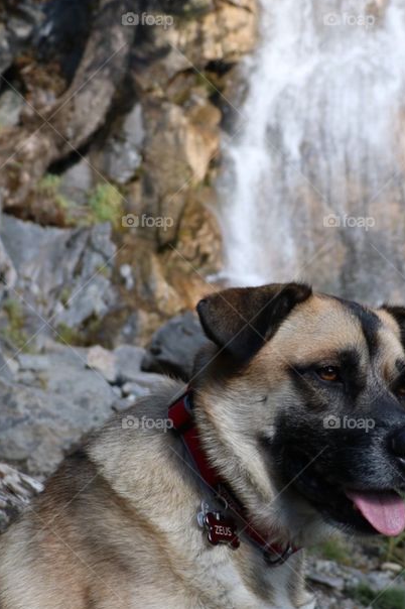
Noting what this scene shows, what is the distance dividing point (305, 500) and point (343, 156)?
14.9m

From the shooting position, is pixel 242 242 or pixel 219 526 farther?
pixel 242 242

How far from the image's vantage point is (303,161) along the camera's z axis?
1699 centimetres

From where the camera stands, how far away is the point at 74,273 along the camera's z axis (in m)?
13.5

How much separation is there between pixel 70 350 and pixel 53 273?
9.14ft

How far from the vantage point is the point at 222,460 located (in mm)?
2635

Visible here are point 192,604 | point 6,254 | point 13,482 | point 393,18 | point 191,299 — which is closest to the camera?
point 192,604

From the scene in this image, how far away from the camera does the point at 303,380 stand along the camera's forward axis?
104 inches

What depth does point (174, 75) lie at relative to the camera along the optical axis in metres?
16.8

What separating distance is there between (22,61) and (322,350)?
12283 millimetres

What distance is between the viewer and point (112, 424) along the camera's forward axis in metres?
2.91

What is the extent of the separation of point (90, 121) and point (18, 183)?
194 centimetres

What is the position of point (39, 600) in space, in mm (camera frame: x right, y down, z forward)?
(-438, 798, 2645)

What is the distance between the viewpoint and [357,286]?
16866 millimetres

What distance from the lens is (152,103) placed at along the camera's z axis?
1631 centimetres

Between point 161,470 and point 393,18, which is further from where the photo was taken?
point 393,18

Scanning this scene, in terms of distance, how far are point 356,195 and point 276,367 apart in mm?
14631

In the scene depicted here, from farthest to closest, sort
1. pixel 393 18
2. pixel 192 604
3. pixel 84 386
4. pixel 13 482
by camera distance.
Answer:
pixel 393 18 → pixel 84 386 → pixel 13 482 → pixel 192 604

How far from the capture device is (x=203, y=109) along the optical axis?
16.9 meters

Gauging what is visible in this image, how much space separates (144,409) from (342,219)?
1370cm

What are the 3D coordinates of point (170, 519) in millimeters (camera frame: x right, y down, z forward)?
(-83, 567, 2572)

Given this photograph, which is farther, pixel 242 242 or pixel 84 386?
pixel 242 242

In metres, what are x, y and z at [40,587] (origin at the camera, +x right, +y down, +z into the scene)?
(-0.44, 0.77, 2.67)
